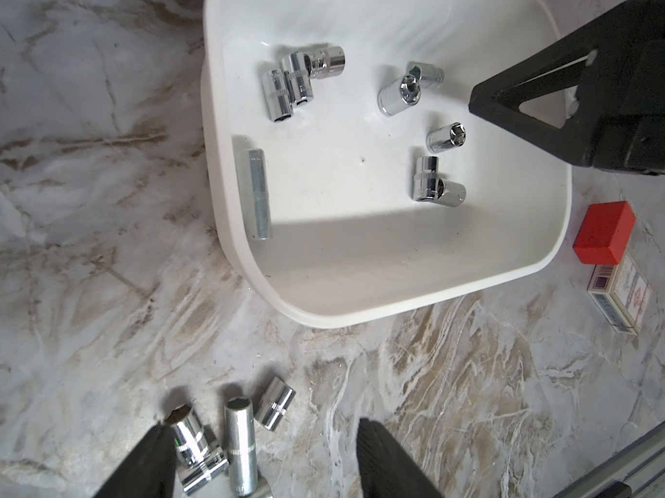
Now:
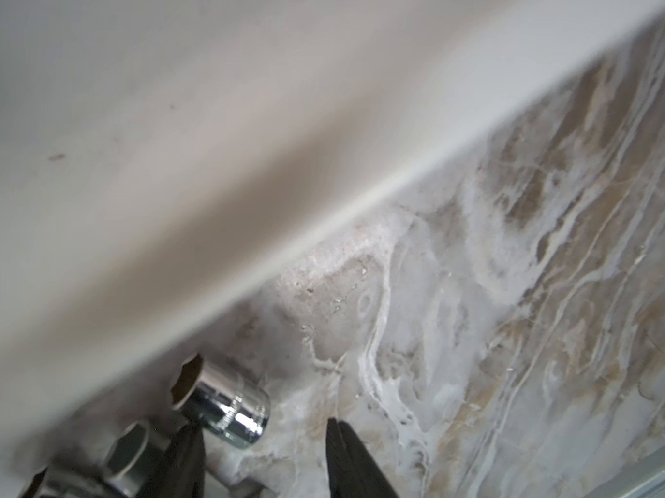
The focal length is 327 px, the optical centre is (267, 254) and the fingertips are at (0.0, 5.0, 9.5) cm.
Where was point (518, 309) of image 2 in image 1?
[393, 416]
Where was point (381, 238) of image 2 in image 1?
[350, 353]
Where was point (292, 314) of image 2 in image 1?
[309, 373]
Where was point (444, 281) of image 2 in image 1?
[367, 386]
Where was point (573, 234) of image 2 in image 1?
[417, 386]
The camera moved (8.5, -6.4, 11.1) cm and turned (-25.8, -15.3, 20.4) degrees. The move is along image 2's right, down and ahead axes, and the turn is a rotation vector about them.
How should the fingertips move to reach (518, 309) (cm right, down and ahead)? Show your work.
In image 1: (393, 416)
Lens distortion: small, but non-square pixels can throw off triangulation
Estimated depth ~ 11.8 cm
Right of the camera = (x - centre x) * depth / focal length = (518 - 267) * 11.8 / 327 = 9.1 cm
Down from the camera = (y - centre y) * depth / focal length = (309 - 254) * 11.8 / 327 = 2.0 cm
Offset = (right, down, depth) - fingertips = (9.1, 2.0, 11.8) - (0.0, 5.0, 9.5) = (9.1, -3.0, 2.3) cm
Between the fingers? no
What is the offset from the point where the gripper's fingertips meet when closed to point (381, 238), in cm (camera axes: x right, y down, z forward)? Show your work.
In image 1: (350, 353)
Lens distortion: small, but non-square pixels can throw off triangulation
Estimated depth ~ 9.7 cm
Right of the camera = (x - centre x) * depth / focal length = (381 - 267) * 9.7 / 327 = 3.4 cm
Down from the camera = (y - centre y) * depth / focal length = (238 - 254) * 9.7 / 327 = -0.5 cm
Offset = (right, down, depth) - fingertips = (3.4, -0.5, 9.7) - (0.0, 5.0, 9.5) = (3.4, -5.5, 0.2) cm
Between the fingers? no
